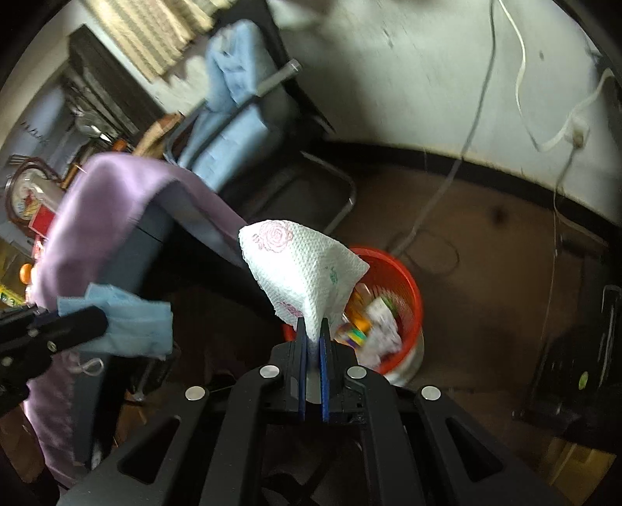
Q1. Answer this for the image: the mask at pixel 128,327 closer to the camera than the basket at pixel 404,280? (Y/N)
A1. Y

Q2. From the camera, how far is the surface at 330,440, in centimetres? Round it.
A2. 62

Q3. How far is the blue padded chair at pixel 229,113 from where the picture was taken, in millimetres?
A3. 430

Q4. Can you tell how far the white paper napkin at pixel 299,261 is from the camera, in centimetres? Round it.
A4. 11

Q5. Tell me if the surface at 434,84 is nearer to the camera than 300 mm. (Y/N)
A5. N

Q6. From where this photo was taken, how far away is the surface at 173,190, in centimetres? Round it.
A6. 18

